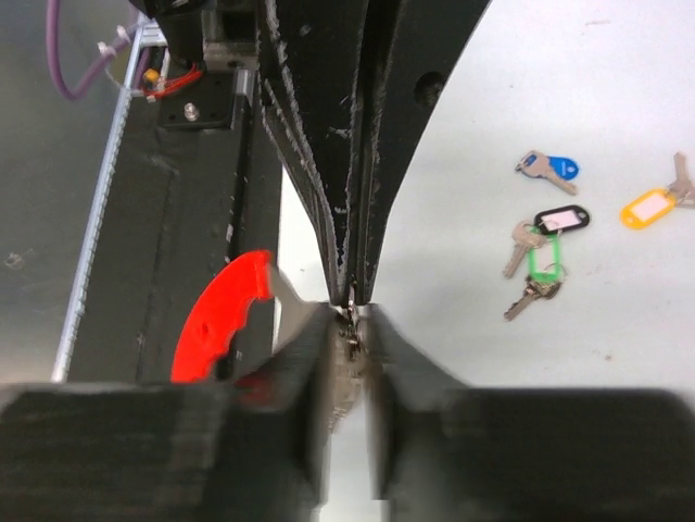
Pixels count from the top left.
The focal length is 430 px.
Q1. which way does the green tag located at (544,258) need to move to get to the yellow-tagged key located at (653,206)? left or right?
A1. Right.

Q2. So if the black tag located at (568,218) were to go to where the green tag located at (544,258) is, what's that move in the camera's left/right, up/down and forward/back?
A2. 2.3 cm to the left, 3.3 cm down, 0.8 cm back.

